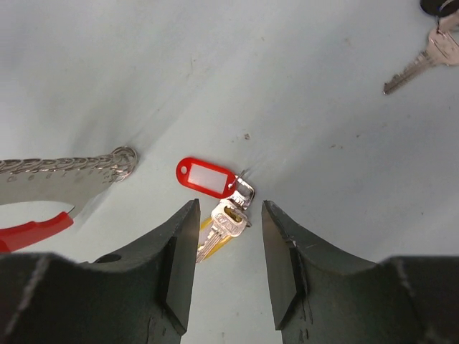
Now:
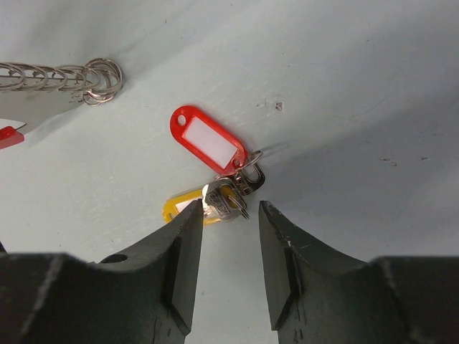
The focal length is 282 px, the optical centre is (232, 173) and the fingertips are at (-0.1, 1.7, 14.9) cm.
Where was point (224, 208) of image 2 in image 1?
[232, 225]
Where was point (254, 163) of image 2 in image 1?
[243, 181]
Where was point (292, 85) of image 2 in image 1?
[250, 120]
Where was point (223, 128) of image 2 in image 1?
[214, 165]
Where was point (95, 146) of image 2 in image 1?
[125, 212]
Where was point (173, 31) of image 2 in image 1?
[165, 113]
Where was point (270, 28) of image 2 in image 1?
[225, 90]
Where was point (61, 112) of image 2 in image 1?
[97, 193]
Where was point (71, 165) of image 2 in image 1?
[110, 235]
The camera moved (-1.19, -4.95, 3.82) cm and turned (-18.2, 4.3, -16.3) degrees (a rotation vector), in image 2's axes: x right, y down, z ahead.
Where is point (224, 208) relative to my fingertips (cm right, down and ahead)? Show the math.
Same point in image 1: (232, 225)
Lens distortion: small
With the camera's turn undone = (232, 225) rotated by (18.2, -4.3, 16.3) degrees = (209, 131)
Parallax in y = 131 − 208 = -77 px
Pixels from centre = 131 − 173 = -42 px
Depth = (focal length × move down − pixels from centre × move ahead) / parallax = (282 × (-4.95) − (-42) × 3.82) / (-77) = (-1395.9 − (-160.44)) / (-77) = -1235.46 / (-77) = 16.0 cm
Right of the camera = (x − centre x) × depth / focal length = (224 − 232) × 16.0 / 282 = -0.5 cm
Down from the camera = (y − centre y) × depth / focal length = (208 − 173) × 16.0 / 282 = 2.0 cm
From the fingertips = (right, down, depth) − fingertips = (-0.5, 2.0, 16.0) − (-0.1, 1.7, 14.9) = (-0.4, 0.3, 1.1) cm
Between the fingers? maybe
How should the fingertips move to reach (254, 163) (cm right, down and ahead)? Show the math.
Same point in image 1: (243, 181)
Lens distortion: small
With the camera's turn undone = (243, 181) rotated by (18.2, -4.3, 16.3) degrees = (232, 90)
Parallax in y = 90 − 163 = -73 px
Pixels from centre = 90 − 173 = -83 px
Depth = (focal length × move down − pixels from centre × move ahead) / parallax = (282 × (-4.95) − (-83) × 3.82) / (-73) = (-1395.9 − (-317.06)) / (-73) = -1078.84 / (-73) = 14.8 cm
Right of the camera = (x − centre x) × depth / focal length = (254 − 232) × 14.8 / 282 = 1.2 cm
Down from the camera = (y − centre y) × depth / focal length = (163 − 173) × 14.8 / 282 = -0.5 cm
From the fingertips = (right, down, depth) − fingertips = (1.2, -0.5, 14.8) − (-0.1, 1.7, 14.9) = (1.3, -2.2, -0.1) cm
Between the fingers? no
